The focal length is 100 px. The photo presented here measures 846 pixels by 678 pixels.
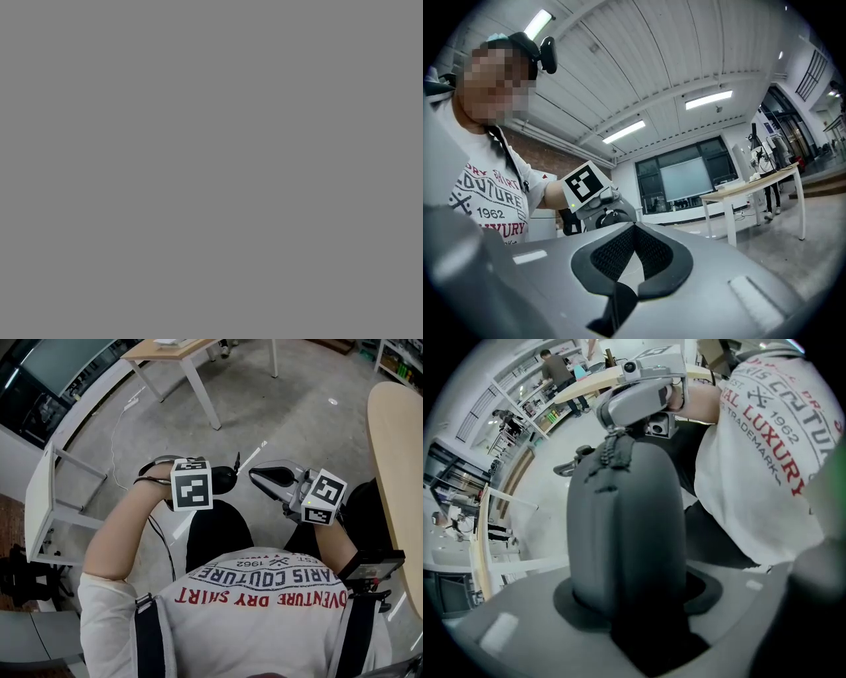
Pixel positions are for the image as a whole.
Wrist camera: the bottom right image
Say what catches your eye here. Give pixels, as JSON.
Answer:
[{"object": "case", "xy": [625, 532]}]

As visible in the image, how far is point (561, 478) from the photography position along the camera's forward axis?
0.773 metres

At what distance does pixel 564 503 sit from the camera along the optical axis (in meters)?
0.753
